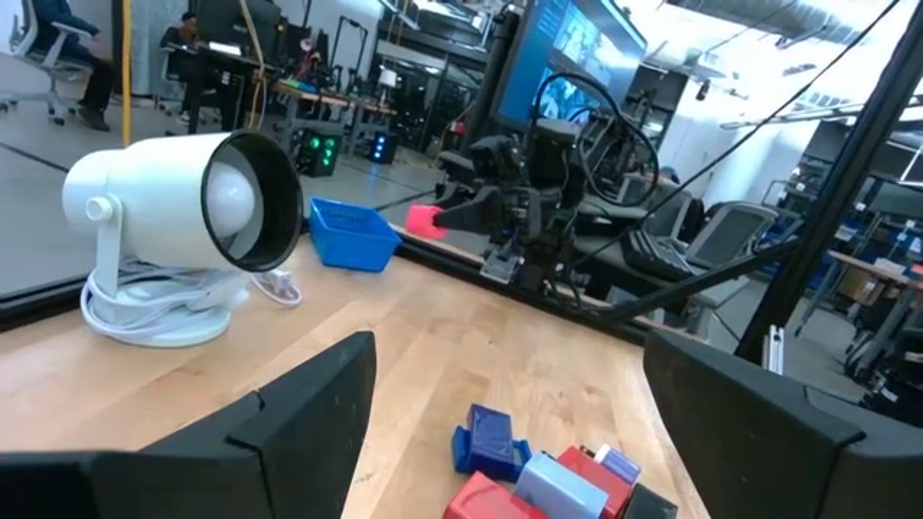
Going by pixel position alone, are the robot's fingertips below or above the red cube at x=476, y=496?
Above.
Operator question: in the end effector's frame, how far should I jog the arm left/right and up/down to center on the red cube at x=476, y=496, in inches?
Left 0.1 in, down 7.2 in.
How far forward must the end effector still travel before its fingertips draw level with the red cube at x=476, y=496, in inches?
5.1 in.
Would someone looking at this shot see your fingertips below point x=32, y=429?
No.
